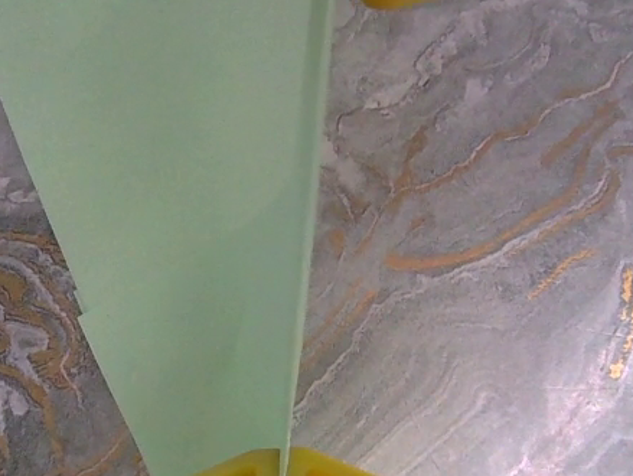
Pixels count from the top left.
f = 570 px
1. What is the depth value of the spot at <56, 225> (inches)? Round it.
4 inches
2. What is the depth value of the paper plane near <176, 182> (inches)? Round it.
4 inches
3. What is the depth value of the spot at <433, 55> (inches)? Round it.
5 inches
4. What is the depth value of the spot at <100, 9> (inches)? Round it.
5 inches
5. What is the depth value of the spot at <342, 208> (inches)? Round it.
5 inches
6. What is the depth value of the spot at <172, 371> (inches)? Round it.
4 inches
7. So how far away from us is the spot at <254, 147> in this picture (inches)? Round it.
4 inches
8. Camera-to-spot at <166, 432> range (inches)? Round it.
4 inches
